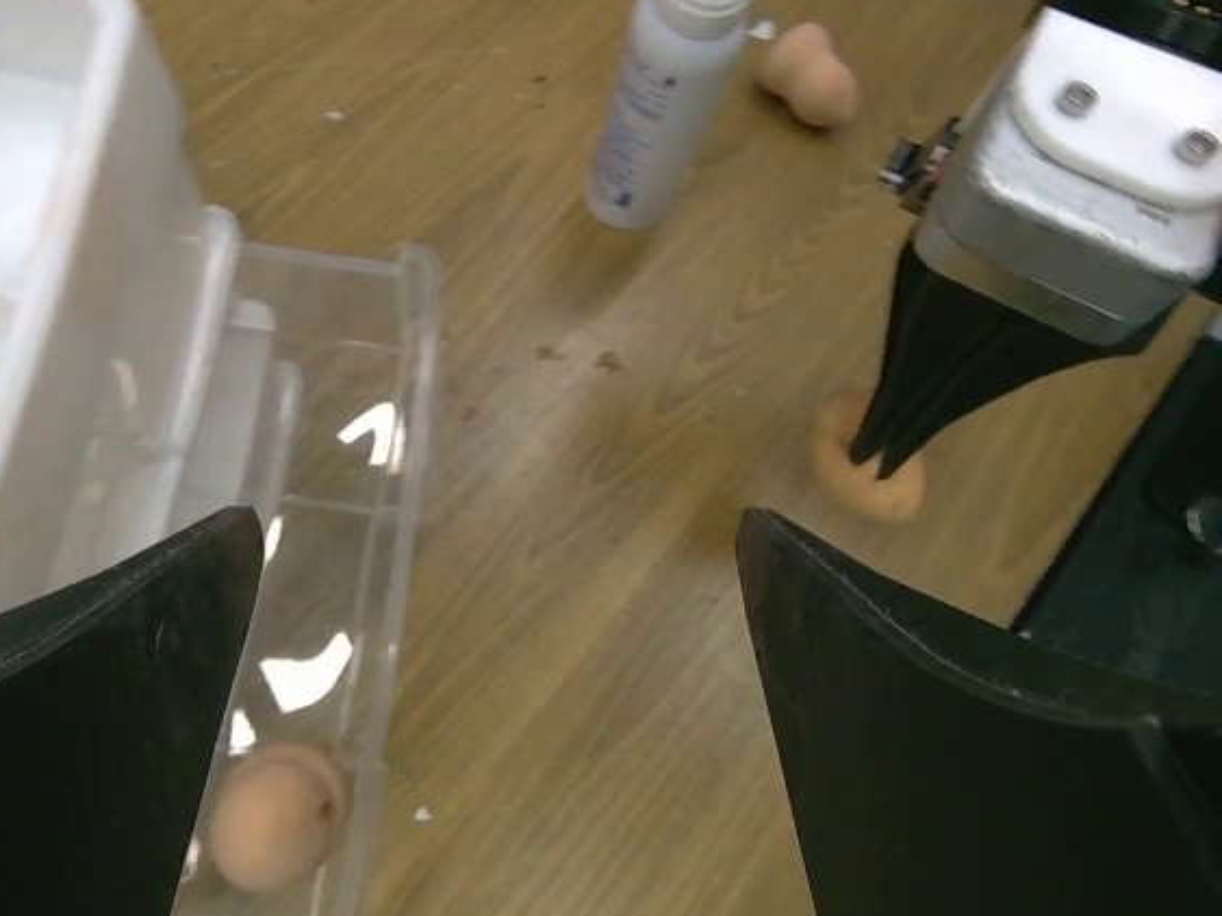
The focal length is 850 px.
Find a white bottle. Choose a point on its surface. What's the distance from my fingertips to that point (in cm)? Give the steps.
Where the fingertips would meet: pixel (496, 528), depth: about 14.9 cm
White bottle: pixel (689, 14), depth: about 29.9 cm
Forward = object depth - fingertip depth = 29.9 - 14.9 = 15.0 cm
Right of the fingertips: about 6.2 cm
Down from the fingertips: about -16.2 cm
Total distance = sqrt(forward^2 + right^2 + down^2) = sqrt(15.0^2 + 6.2^2 + (-16.2)^2) = 22.9 cm
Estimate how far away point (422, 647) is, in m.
0.36
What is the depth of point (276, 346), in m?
0.39
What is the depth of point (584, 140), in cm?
44.1
